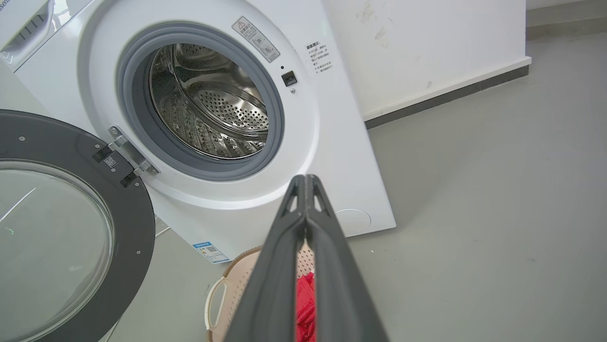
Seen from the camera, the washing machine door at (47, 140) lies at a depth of 409 millimetres.
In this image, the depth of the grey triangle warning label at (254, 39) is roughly 385 millimetres.
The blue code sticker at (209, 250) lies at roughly 753 millimetres from the camera.
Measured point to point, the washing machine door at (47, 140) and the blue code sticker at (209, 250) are 495 millimetres apart.
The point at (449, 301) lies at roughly 476 millimetres from the camera.
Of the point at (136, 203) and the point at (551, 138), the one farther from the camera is the point at (551, 138).
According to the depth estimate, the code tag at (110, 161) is 496 millimetres from the camera.
